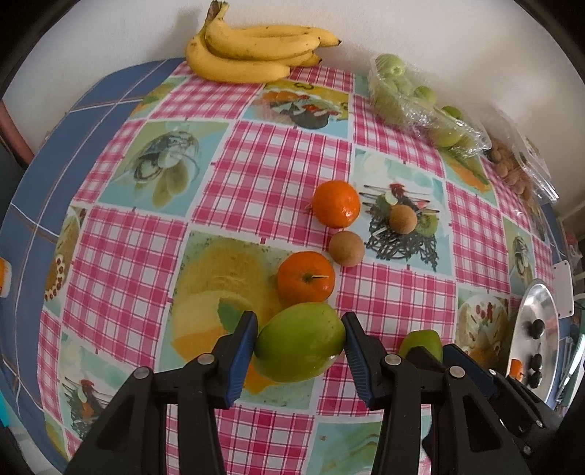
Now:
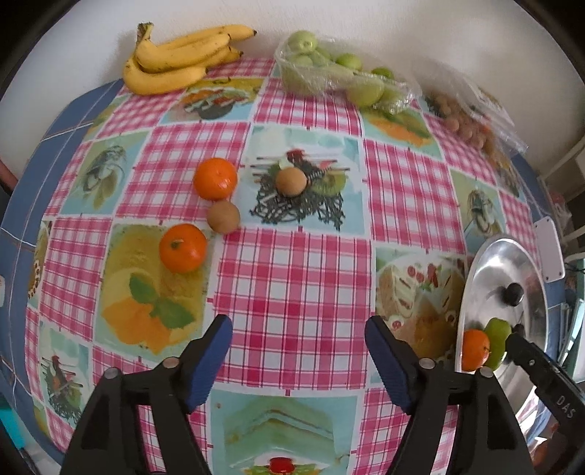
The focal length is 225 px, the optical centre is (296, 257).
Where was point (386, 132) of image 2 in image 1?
[460, 176]
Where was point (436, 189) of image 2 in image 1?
[493, 236]
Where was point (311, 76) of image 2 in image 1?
[408, 108]
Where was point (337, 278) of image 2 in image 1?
[433, 314]
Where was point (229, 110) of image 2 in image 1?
[325, 123]
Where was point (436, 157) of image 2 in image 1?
[493, 204]
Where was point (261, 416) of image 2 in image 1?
[362, 441]
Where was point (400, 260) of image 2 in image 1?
[472, 299]
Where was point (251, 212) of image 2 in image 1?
[366, 245]
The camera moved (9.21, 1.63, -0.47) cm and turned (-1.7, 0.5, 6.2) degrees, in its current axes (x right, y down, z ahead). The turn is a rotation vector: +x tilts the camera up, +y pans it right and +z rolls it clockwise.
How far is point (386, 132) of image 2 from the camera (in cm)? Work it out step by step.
Match in image 1: (460, 176)
Lens distortion: too large to triangulate
Depth ≈ 22.9 cm
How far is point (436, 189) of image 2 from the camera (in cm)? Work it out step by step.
Match in image 1: (493, 236)
Lens distortion: too large to triangulate
Depth ≈ 21.5 cm
